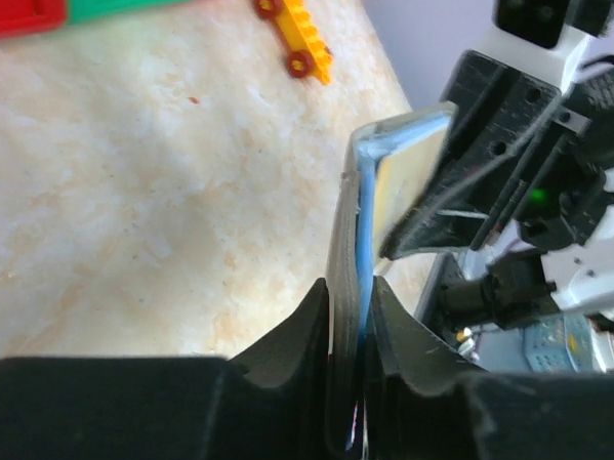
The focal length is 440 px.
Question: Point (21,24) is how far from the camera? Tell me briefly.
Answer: It's roughly 0.226 m from the lens.

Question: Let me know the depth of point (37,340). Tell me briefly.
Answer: 0.223 m.

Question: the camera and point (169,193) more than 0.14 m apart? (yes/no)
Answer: yes

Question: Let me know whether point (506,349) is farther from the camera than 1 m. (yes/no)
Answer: no

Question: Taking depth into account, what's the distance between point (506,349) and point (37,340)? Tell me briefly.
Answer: I get 0.751 m.

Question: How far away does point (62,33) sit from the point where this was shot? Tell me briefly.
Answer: It's about 0.277 m away.

